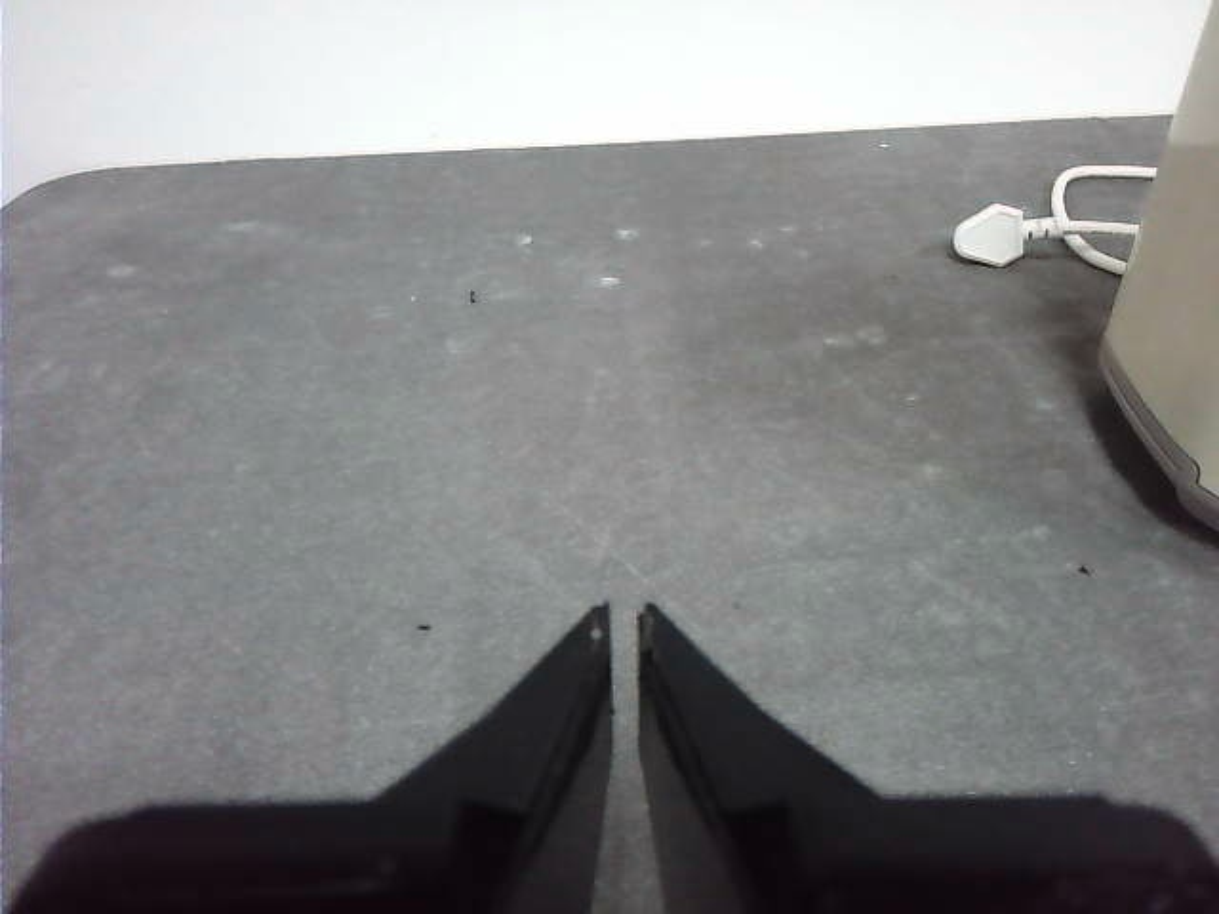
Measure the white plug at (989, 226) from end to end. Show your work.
Actual size ≈ 3.4 cm
Edge pixels: (989, 206), (989, 265)
Apparent size = 265 - 206 = 59 px
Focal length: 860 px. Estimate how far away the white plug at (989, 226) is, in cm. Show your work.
Distance = focal length * actual size / apparent size = 860 * 3.4 / 59 = 49.6 cm
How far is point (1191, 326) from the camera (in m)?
0.30
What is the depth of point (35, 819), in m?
0.23
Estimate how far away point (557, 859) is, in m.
0.09
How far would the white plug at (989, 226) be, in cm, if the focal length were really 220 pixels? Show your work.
Distance = focal length * actual size / apparent size = 220 * 3.4 / 59 = 12.7 cm
